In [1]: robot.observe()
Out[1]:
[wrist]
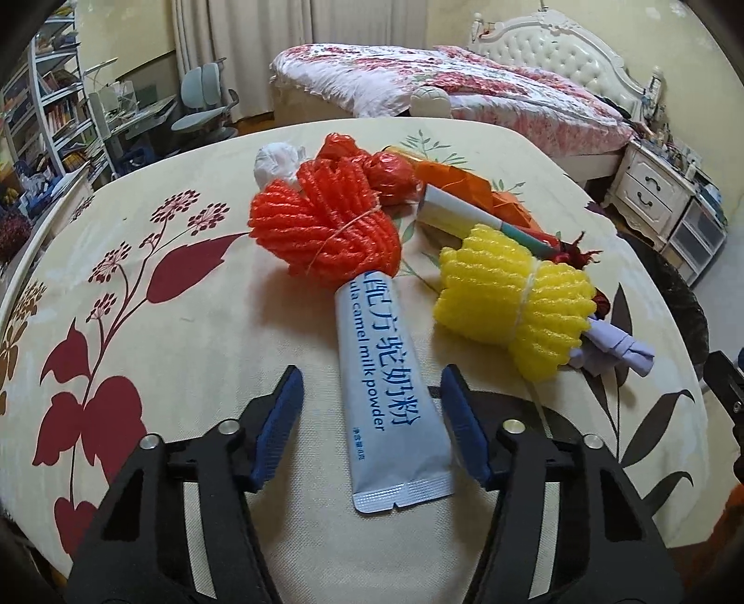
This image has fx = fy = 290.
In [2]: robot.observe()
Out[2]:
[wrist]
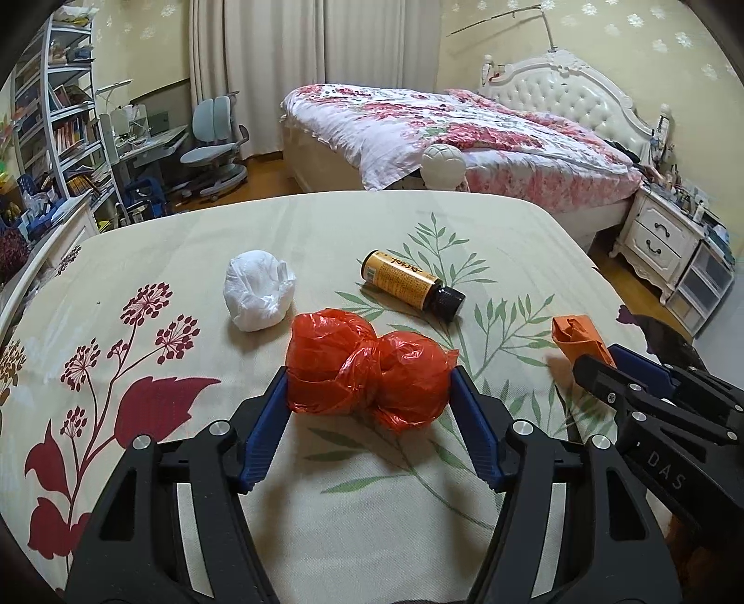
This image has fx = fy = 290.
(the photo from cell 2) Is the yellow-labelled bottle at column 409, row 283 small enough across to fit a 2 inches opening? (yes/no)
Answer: Yes
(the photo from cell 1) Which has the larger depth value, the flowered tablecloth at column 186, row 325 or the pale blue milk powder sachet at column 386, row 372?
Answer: The farther one is the flowered tablecloth.
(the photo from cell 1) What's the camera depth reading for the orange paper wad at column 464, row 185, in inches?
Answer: Roughly 5.9 inches from the viewpoint.
